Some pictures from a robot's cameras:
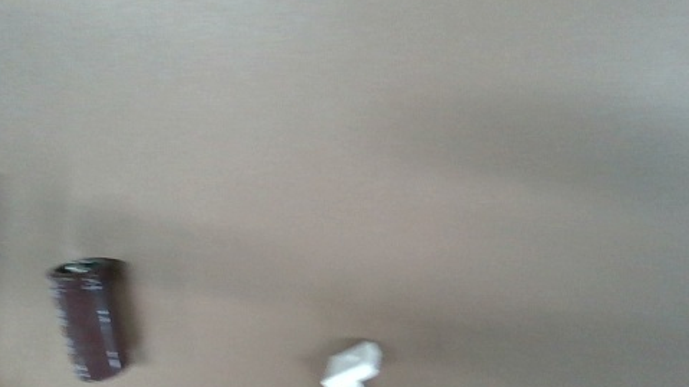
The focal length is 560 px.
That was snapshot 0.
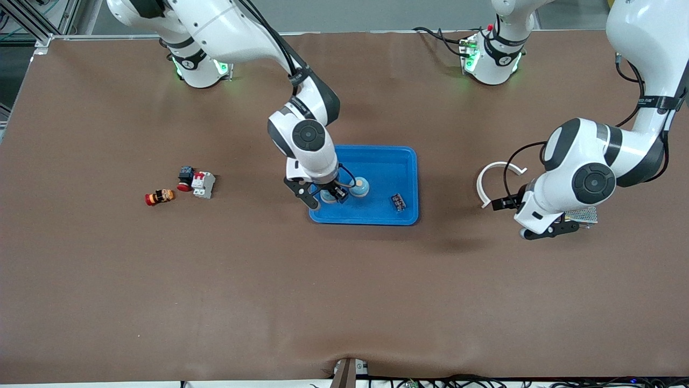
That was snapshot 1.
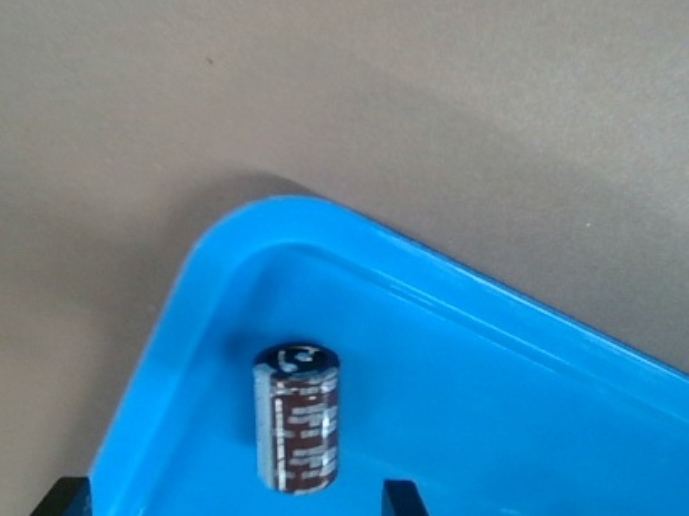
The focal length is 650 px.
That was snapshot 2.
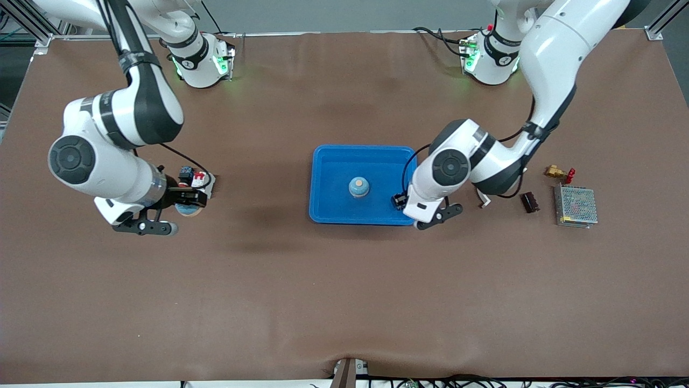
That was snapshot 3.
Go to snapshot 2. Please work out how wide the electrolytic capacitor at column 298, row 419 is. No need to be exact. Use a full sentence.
Width-wise, the electrolytic capacitor at column 298, row 419 comes in at 3 cm.
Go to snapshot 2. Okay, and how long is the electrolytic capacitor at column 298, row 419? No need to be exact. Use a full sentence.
A ruler laid along the electrolytic capacitor at column 298, row 419 would read about 5 cm.
